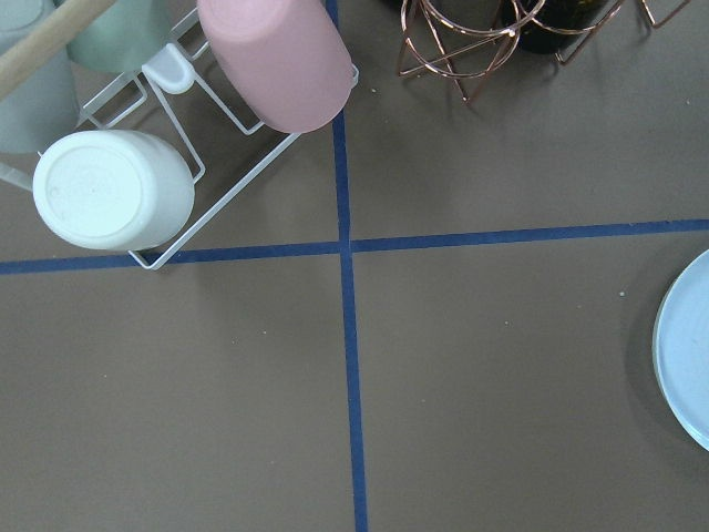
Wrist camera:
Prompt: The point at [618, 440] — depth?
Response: 407 millimeters.

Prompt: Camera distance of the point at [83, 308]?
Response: 399 millimeters.

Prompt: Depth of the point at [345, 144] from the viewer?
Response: 415 millimeters.

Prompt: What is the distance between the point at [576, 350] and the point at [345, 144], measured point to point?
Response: 248 millimeters.

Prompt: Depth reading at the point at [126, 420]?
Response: 395 millimeters.

